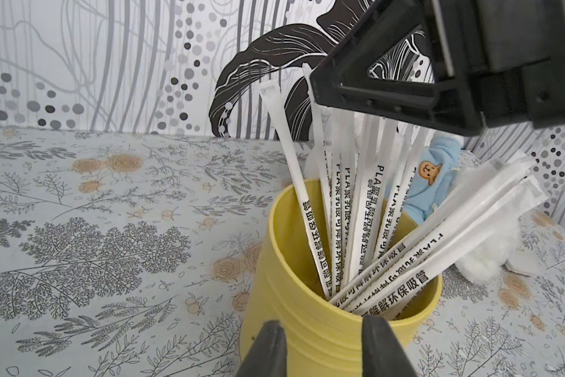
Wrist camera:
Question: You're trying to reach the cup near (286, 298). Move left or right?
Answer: left

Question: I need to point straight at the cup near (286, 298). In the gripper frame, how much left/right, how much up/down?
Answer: 1.8 cm to the left / 6.1 cm down

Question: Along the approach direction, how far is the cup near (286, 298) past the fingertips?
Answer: about 6.1 cm

